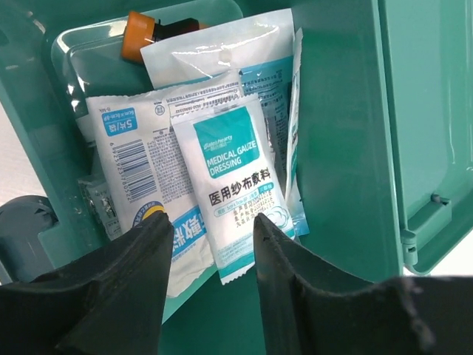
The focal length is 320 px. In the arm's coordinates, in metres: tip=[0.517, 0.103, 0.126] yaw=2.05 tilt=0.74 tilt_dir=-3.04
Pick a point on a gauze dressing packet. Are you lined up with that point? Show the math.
Gauze dressing packet: pixel (236, 178)
Going straight down, the gripper lands at: (196, 200)
Gap right in the picture ≈ 0.023 m
Gap up in the picture ≈ 0.010 m
Picture right, in the arm's axes = (cos(yaw), sin(yaw)) = (cos(2.05), sin(2.05)) = (-0.461, 0.887)
Picture up, in the arm's axes = (-sin(yaw), cos(yaw)) = (-0.887, -0.461)
Move = gap right × picture right + gap up × picture up = 0.023 × (-0.461, 0.887) + 0.010 × (-0.887, -0.461) = (-0.019, 0.016) m
New position = tip + move = (0.517, 0.103) + (-0.019, 0.016) = (0.498, 0.119) m
Length of the move = √((-0.019)² + 0.016²) = 0.025 m
Lined up (within 0.02 m)? 0.025 ≥ 0.02, so no
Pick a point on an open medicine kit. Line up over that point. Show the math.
Open medicine kit: pixel (347, 148)
Going straight down, the gripper lands at: (196, 200)
Gap right in the picture ≈ 0.083 m
Gap up in the picture ≈ 0.028 m
Picture right, in the arm's axes = (cos(yaw), sin(yaw)) = (cos(2.05), sin(2.05)) = (-0.461, 0.887)
Picture up, in the arm's axes = (-sin(yaw), cos(yaw)) = (-0.887, -0.461)
Move = gap right × picture right + gap up × picture up = 0.083 × (-0.461, 0.887) + 0.028 × (-0.887, -0.461) = (-0.063, 0.061) m
New position = tip + move = (0.517, 0.103) + (-0.063, 0.061) = (0.454, 0.164) m
Length of the move = √((-0.063)² + 0.061²) = 0.088 m
Lined up before moving (within 0.02 m)? 0.088 ≥ 0.02, so no
